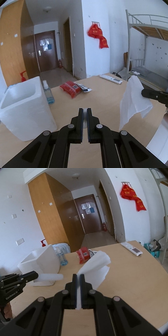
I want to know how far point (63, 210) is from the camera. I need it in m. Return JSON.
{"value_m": 1.82}
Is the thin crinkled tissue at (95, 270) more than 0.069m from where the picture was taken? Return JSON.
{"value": true}
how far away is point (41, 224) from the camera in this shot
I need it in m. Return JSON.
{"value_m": 1.65}
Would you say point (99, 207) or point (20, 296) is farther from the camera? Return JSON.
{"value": "point (99, 207)"}
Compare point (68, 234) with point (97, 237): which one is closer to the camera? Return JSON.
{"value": "point (68, 234)"}
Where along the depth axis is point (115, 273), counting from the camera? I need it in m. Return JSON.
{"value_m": 0.32}
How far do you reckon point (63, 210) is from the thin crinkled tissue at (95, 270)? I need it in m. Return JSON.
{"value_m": 2.10}
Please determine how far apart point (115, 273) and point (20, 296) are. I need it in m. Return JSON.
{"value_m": 0.54}
